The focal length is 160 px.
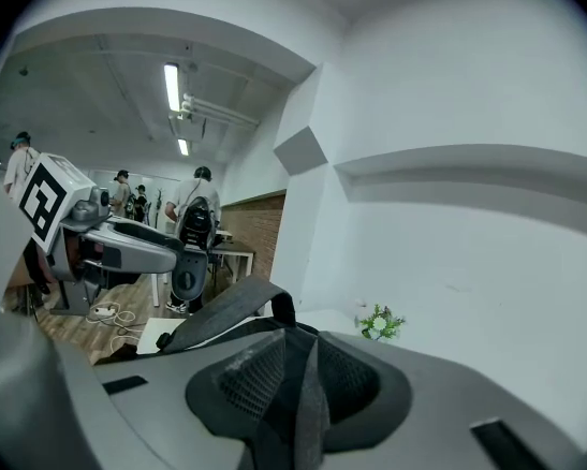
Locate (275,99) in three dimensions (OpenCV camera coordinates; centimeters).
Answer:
(-30.5, -224.9, 228.1)

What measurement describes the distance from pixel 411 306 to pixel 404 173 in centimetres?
59.0

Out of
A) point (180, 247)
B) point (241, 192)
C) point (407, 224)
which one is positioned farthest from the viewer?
point (241, 192)

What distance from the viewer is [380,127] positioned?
60.3 centimetres

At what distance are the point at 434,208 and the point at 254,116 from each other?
351.4 centimetres

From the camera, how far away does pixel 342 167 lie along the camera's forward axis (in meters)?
0.829

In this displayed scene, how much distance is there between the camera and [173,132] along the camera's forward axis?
10.148 ft

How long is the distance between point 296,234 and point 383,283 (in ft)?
1.807

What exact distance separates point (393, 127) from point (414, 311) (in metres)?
0.763

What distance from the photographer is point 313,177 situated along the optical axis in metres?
0.914

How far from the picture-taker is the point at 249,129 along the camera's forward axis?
284.3cm

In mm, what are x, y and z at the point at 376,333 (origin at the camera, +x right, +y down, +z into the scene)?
(242, 284, 391)

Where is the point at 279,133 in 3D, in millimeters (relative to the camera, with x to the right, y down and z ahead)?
(-100, -720, 1061)

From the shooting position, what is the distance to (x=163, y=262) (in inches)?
5.88

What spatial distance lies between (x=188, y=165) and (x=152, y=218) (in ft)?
7.254

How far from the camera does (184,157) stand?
4.722 m

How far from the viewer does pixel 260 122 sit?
2.684 m

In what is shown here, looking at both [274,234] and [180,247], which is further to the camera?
[274,234]

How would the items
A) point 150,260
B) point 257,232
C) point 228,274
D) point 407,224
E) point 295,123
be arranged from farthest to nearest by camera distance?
point 228,274, point 257,232, point 295,123, point 407,224, point 150,260

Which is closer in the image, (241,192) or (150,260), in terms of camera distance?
(150,260)

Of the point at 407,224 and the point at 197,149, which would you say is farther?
the point at 197,149

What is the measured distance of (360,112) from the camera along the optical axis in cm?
71.4

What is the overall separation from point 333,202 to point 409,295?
58.5 cm
